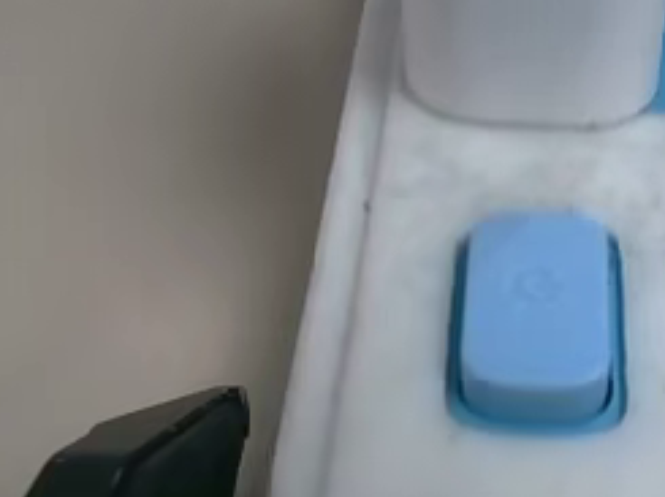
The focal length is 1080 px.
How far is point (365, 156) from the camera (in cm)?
9.4
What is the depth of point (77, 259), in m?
0.132
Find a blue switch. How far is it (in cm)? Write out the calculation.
Position in the image: (538, 324)
Opposite edges: (451, 323), (620, 323)
Span in the image = 620 - 451 = 169 px
Physical span ≈ 1.3 cm
Depth = focal length × physical span / span in the image = 1080 × 1.3 / 169 = 8.3 cm
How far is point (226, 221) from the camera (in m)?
0.135
